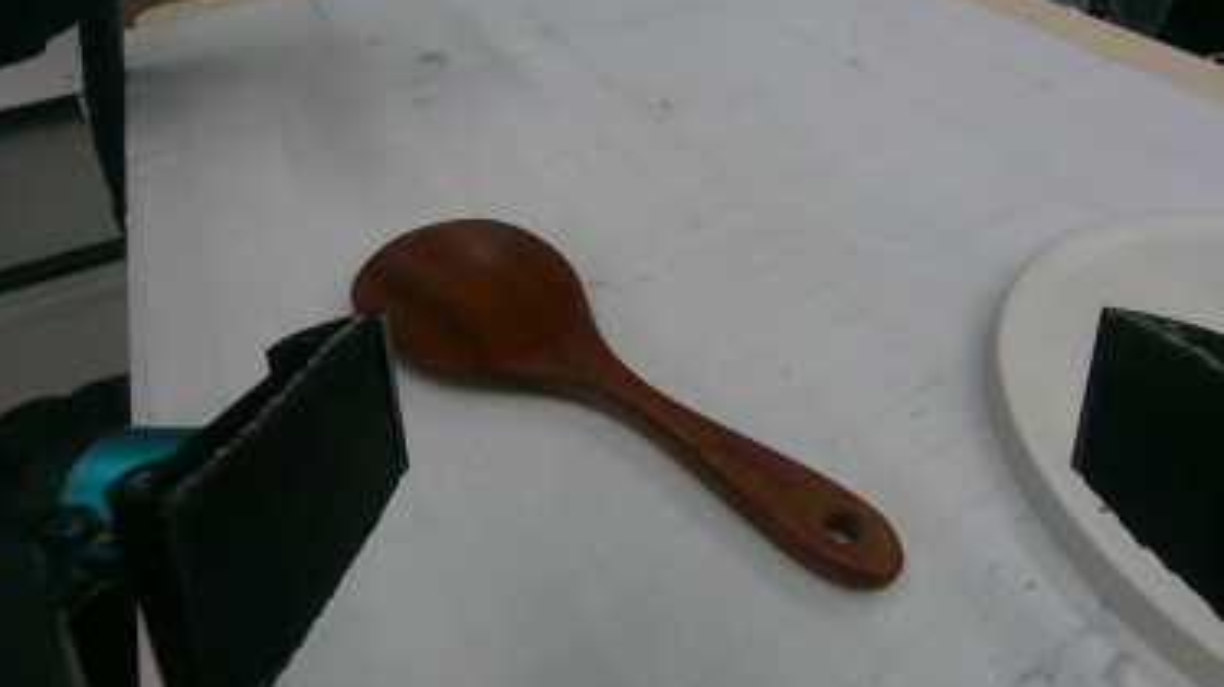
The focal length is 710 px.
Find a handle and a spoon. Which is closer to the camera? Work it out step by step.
Handle: pixel (816, 521), depth ≈ 18.8 cm
Spoon: pixel (476, 289), depth ≈ 25.9 cm
Depths: 18.8 < 25.9
Closer to the camera: handle
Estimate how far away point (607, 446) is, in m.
0.223
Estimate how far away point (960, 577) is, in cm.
18.7
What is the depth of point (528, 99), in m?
0.393
